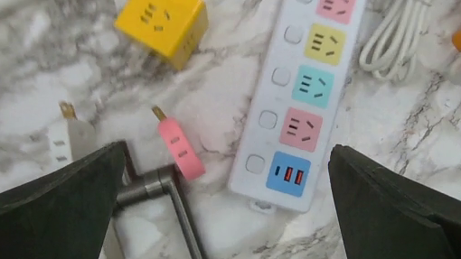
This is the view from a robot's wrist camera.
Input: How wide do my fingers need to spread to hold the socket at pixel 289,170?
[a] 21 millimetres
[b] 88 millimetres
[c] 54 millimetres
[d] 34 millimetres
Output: d
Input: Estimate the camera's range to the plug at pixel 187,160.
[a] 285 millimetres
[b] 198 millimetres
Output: a
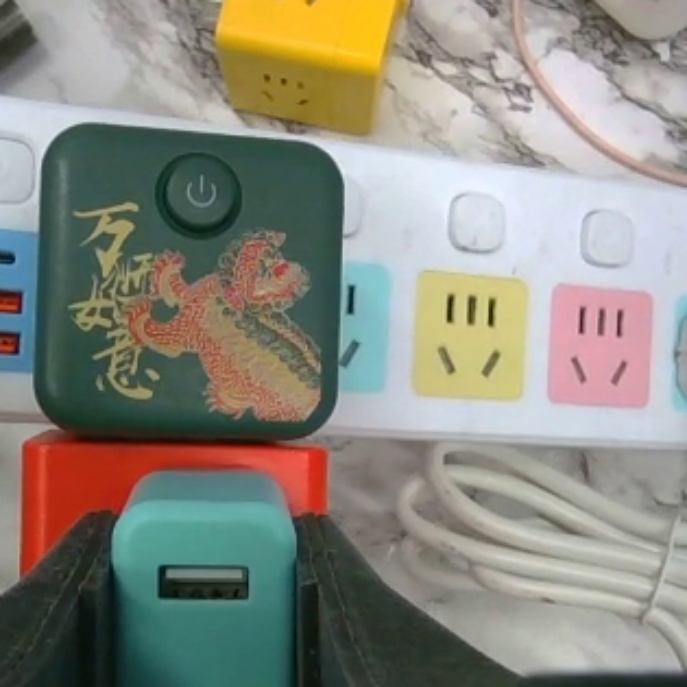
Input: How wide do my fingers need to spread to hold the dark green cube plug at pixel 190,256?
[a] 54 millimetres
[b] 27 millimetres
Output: a
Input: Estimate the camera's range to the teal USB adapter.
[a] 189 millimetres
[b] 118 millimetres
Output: b
